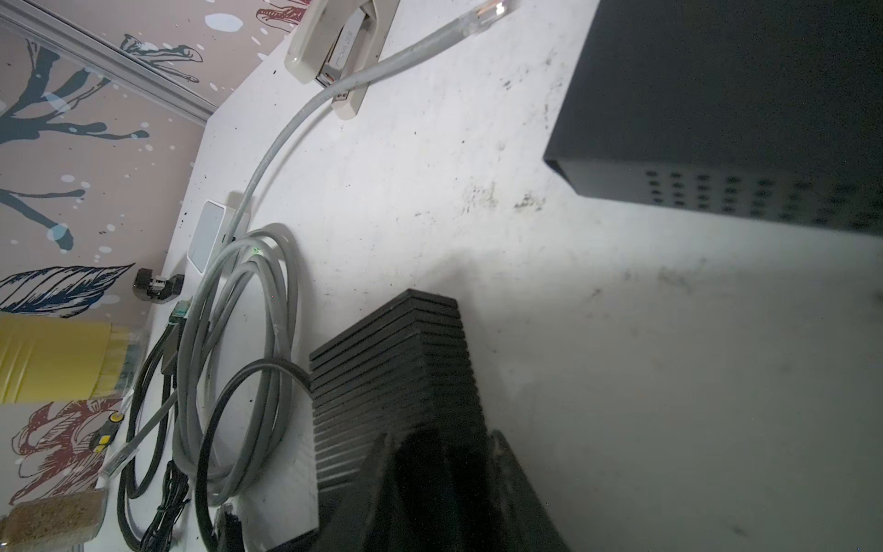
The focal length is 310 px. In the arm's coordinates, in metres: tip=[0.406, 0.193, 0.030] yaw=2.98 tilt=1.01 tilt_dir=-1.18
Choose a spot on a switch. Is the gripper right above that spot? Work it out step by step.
Switch: at (396, 373)
Spot straight below the gripper: (437, 447)
Gap right in the image ≈ -0.014 m
Gap up in the image ≈ 0.021 m
Image right, in the arm's axes = (cos(yaw), sin(yaw)) = (cos(2.98), sin(2.98)) = (-0.987, 0.161)
Image up, in the arm's axes = (-sin(yaw), cos(yaw)) = (-0.161, -0.987)
Move = gap right * image right + gap up * image up = -0.014 * (-0.987, 0.161) + 0.021 * (-0.161, -0.987) = (0.010, -0.023) m
Target = tip + move = (0.406, 0.193) + (0.010, -0.023) = (0.416, 0.170) m
Length of the move = sqrt(0.010^2 + (-0.023)^2) = 0.025 m
Lined up (within 0.02 m)? 0.025 >= 0.02, so no
